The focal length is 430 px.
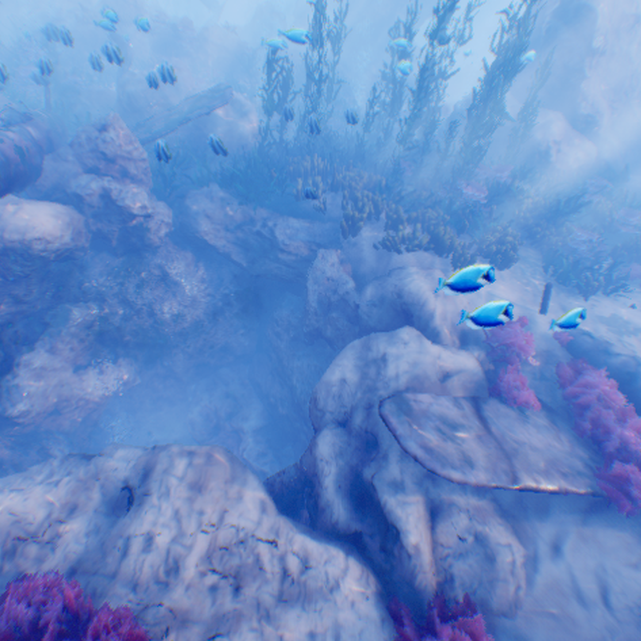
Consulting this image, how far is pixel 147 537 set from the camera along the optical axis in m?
6.38

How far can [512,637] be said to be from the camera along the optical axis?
19.3 feet

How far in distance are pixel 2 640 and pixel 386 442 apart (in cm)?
556

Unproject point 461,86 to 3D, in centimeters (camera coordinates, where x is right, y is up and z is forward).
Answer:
(1311, 2193, 3865)

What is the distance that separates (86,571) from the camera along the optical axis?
6175mm

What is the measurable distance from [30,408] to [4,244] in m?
3.75

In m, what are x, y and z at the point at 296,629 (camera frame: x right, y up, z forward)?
(-0.30, -3.80, 5.73)

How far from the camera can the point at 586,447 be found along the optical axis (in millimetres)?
8011

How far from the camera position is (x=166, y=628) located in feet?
17.8

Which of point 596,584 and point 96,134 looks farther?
point 96,134

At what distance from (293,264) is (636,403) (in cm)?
876

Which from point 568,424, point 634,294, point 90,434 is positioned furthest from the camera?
point 634,294

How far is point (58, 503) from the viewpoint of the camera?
22.7 feet

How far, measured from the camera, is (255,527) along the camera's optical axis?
671 cm

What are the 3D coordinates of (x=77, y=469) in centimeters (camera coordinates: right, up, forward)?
(-400, -242, 738)

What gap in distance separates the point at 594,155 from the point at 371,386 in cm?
1730

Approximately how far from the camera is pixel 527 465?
6.90m

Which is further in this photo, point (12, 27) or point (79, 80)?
point (12, 27)

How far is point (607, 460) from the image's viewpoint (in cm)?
743

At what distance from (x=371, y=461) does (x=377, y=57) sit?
31690 mm

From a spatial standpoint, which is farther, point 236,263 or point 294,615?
point 236,263

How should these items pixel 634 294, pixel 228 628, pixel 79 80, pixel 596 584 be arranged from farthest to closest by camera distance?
pixel 79 80 > pixel 634 294 > pixel 596 584 > pixel 228 628

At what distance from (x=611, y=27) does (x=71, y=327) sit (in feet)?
78.0
